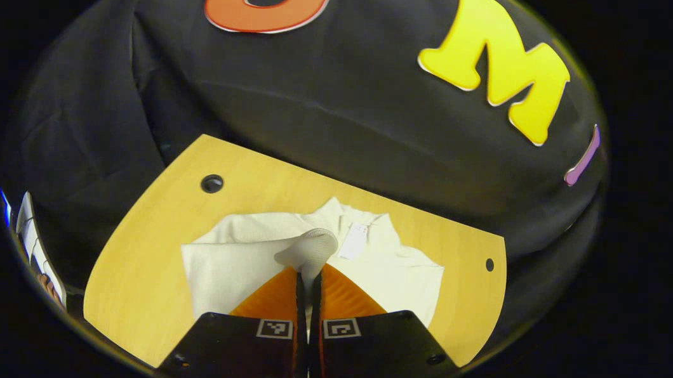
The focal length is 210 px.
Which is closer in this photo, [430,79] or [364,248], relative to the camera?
[430,79]

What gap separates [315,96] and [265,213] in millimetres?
272

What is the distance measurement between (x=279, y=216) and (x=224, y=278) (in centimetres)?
17.9

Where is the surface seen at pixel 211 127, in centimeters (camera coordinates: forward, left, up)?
(42.0, 31.4, 17.6)

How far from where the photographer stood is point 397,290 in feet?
1.131

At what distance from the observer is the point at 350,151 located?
1.335 feet

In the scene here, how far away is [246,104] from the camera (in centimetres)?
34.6

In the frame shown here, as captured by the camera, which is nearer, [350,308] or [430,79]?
[350,308]

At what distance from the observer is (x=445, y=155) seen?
0.365 meters

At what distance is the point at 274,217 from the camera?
38.5 centimetres

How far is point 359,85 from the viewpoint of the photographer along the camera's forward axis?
0.288 metres

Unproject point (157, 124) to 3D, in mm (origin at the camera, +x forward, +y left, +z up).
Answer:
(424, 564, 231)

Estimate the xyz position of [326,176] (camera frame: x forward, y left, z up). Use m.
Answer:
(0.499, 0.026, 0.035)

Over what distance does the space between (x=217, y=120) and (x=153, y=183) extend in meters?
0.241

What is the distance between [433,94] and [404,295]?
1.373ft

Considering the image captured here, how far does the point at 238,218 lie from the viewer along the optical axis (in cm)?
35.6

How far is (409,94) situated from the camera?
0.282 metres

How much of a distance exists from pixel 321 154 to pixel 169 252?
1.288 ft

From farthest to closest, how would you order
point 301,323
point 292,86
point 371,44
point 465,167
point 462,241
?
point 462,241 > point 465,167 > point 292,86 > point 371,44 > point 301,323

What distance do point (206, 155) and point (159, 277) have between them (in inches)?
14.26

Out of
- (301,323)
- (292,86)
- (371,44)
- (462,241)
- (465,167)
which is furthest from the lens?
(462,241)

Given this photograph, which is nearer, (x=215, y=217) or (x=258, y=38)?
(x=258, y=38)

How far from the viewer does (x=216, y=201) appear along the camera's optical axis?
1.229ft
